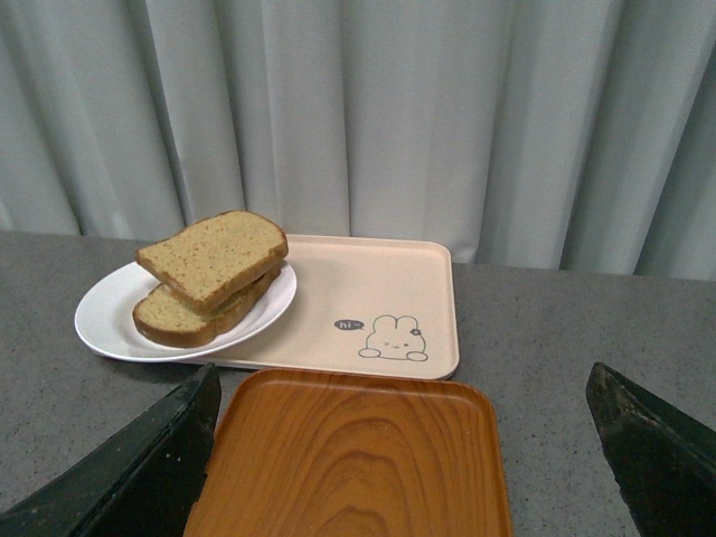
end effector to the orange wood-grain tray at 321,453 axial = 15.9 centimetres
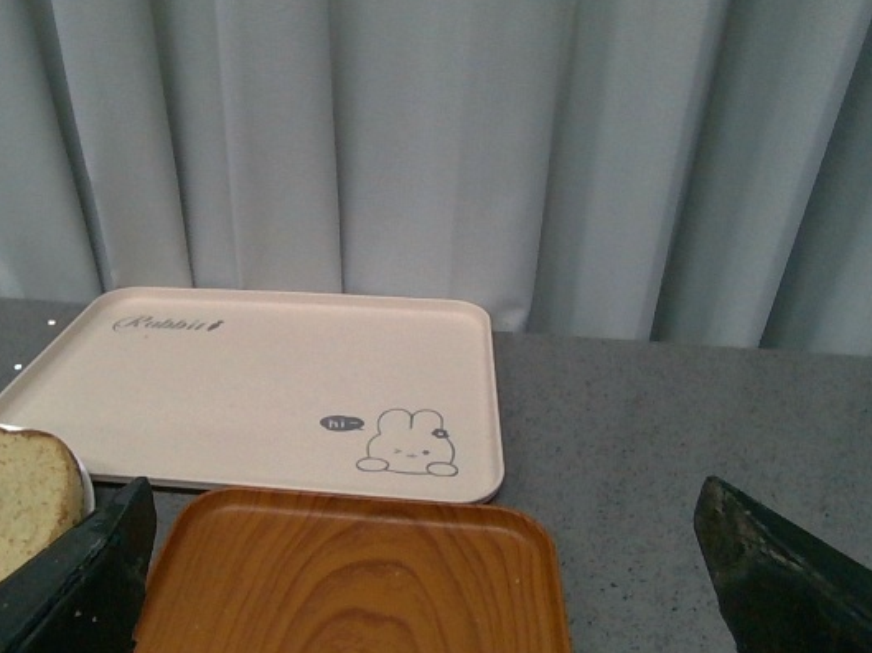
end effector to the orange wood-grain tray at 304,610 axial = 15.7 centimetres
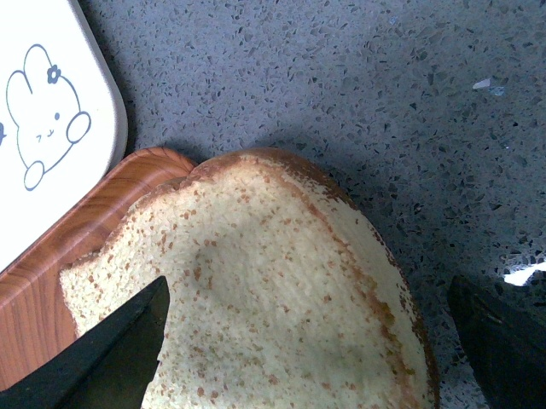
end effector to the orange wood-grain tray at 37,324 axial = 6.0 centimetres
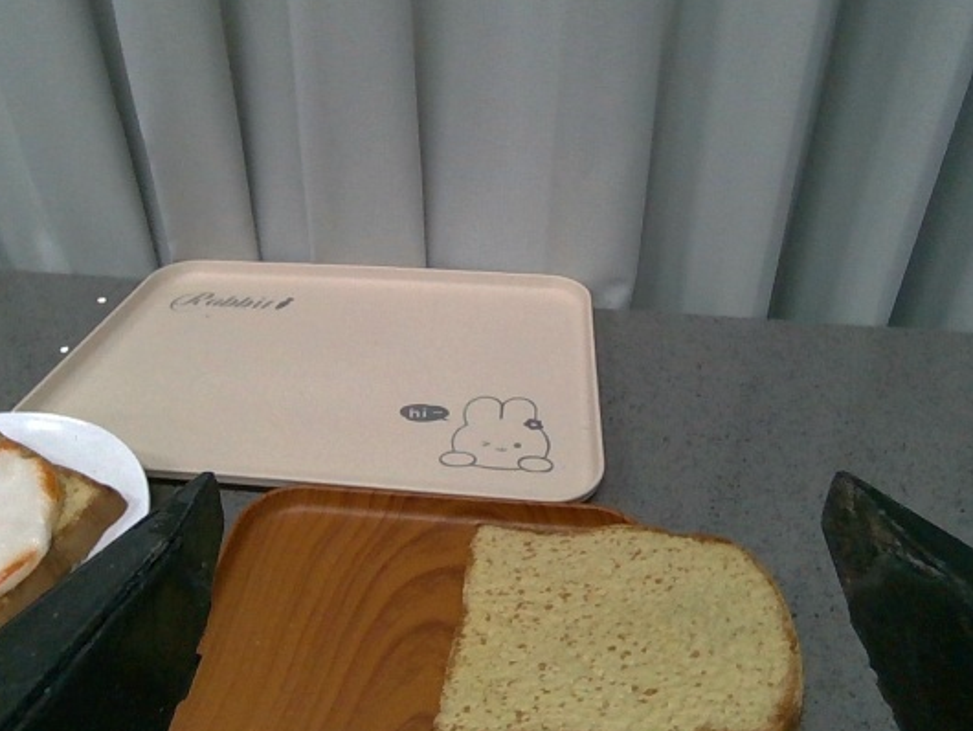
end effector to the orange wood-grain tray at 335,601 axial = 16.8 centimetres
